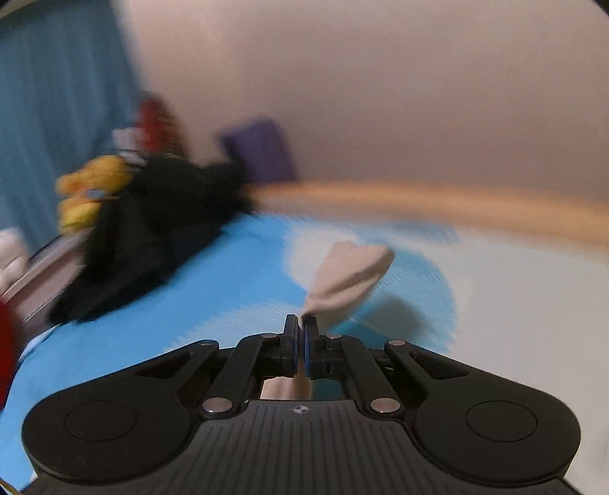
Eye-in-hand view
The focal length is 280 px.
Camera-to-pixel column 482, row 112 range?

524 mm.

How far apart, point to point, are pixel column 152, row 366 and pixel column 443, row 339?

259 mm.

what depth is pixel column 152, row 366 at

71 mm.

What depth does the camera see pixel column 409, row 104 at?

647 mm.

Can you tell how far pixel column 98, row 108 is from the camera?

1224 mm.

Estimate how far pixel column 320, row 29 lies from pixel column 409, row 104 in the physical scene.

358 mm.

